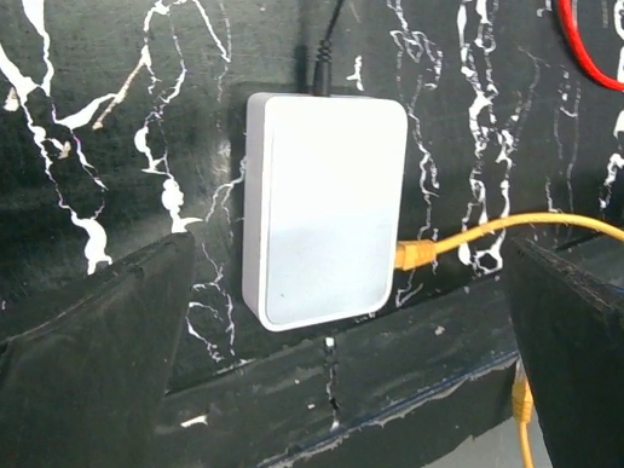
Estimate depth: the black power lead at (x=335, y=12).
It's roughly 23.4cm from the lens.
